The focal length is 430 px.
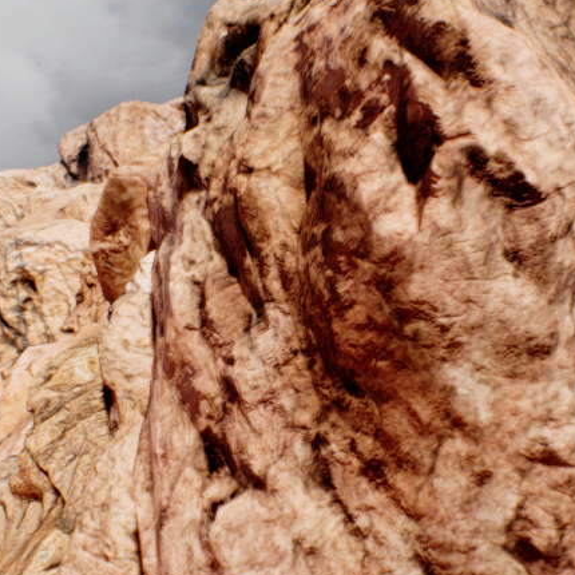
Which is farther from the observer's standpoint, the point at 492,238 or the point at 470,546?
the point at 470,546

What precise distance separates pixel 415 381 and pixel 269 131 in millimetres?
3004

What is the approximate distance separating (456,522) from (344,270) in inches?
74.8

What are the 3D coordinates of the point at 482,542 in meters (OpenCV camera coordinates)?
(1.32, 1.73, 2.71)

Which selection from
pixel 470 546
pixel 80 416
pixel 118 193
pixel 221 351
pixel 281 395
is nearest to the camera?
pixel 470 546

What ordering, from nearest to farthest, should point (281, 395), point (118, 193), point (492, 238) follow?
1. point (492, 238)
2. point (281, 395)
3. point (118, 193)

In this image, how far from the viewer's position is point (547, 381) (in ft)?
8.04

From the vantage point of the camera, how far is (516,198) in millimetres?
2339

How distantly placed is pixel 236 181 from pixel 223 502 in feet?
9.79

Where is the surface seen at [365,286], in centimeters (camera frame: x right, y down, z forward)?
(53, 0, 280)

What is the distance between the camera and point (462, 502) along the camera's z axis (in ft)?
8.97

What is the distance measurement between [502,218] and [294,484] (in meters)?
2.50

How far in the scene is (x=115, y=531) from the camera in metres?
6.02

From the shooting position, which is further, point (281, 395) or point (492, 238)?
point (281, 395)

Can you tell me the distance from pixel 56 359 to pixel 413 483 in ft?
29.7

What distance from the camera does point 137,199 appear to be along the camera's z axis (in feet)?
31.4

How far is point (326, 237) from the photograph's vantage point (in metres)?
3.20

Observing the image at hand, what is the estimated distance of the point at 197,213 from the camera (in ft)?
18.4

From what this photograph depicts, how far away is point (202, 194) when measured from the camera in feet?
19.0

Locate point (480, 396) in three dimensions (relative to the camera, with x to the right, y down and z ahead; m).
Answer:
(1.23, 0.69, 2.58)

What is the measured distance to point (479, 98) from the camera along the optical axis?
247 cm

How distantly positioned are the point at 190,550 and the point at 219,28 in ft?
25.1
